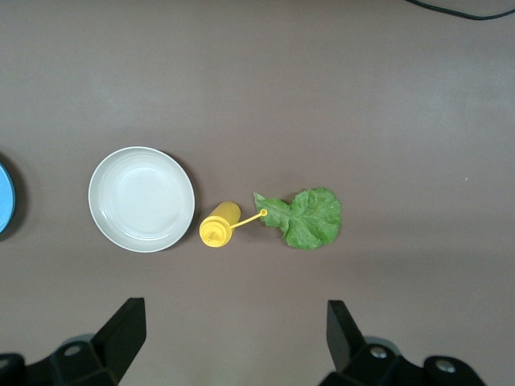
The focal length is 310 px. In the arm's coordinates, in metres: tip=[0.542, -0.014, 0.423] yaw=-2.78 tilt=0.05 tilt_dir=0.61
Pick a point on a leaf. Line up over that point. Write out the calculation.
Leaf: pixel (310, 221)
Going straight down, the gripper lands at: (261, 197)
Offset right in the picture ≈ 0.088 m
Offset up in the picture ≈ -0.043 m
Picture right, in the arm's axes = (cos(yaw), sin(yaw)) = (cos(-2.78), sin(-2.78)) = (-0.935, -0.354)
Picture up, in the arm's axes = (-sin(yaw), cos(yaw)) = (0.354, -0.935)
Move = offset right × picture right + offset up × picture up = 0.088 × (-0.935, -0.354) + (-0.043) × (0.354, -0.935) = (-0.098, 0.009) m
Target = tip + move = (0.542, -0.014) + (-0.098, 0.009) = (0.444, -0.005) m
Distance to move = √((-0.098)² + 0.009²) = 0.098 m
Lined up before the move (within 0.02 m)? 0.098 ≥ 0.02, so no
